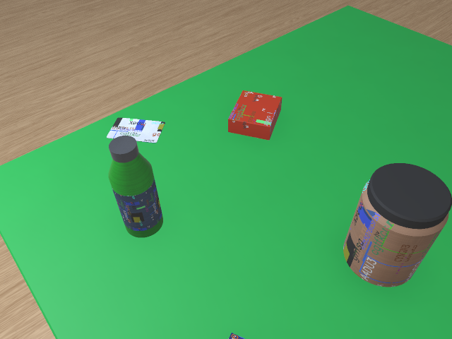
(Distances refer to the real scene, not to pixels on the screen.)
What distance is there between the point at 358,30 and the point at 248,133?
445 mm

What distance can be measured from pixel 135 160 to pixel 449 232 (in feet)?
1.32

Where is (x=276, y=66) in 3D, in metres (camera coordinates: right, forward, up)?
(0.101, 0.790, 0.208)

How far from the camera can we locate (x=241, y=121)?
62.5 centimetres

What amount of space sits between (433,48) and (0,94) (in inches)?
80.84

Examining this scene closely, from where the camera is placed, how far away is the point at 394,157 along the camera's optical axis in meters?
0.60

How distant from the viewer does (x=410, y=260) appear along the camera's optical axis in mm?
408

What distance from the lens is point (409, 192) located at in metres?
0.39

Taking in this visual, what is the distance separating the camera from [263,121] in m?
0.62

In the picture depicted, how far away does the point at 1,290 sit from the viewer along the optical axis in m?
1.29

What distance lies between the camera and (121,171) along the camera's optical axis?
1.415 feet

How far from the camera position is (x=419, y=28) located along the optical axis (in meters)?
2.49

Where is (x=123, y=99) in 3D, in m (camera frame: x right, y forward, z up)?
(-0.528, 2.020, 0.358)

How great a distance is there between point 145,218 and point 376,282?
0.28m

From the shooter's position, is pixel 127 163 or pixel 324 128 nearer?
pixel 127 163

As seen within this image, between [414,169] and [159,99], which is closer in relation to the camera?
[414,169]

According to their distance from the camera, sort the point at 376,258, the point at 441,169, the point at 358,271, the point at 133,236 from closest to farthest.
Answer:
1. the point at 376,258
2. the point at 358,271
3. the point at 133,236
4. the point at 441,169
